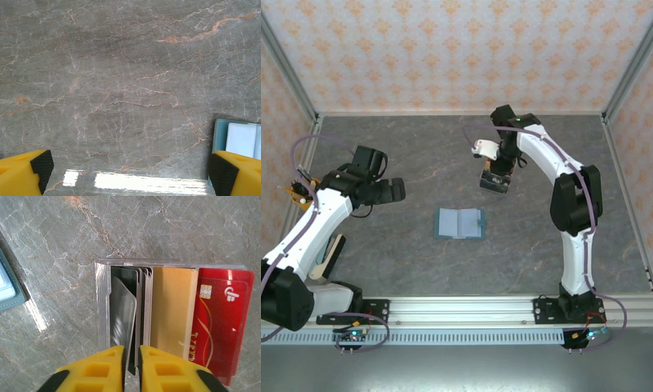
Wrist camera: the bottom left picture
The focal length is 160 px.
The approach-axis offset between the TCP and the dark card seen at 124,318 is 37 millimetres.
